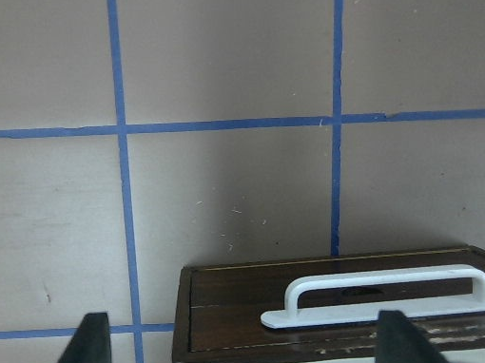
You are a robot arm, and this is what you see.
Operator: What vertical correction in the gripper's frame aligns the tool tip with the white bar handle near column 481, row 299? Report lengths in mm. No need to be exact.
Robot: 76 down
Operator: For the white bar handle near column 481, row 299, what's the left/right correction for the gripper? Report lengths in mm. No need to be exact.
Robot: 203 to the right
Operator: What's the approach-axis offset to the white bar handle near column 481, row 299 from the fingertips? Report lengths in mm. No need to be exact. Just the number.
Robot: 193
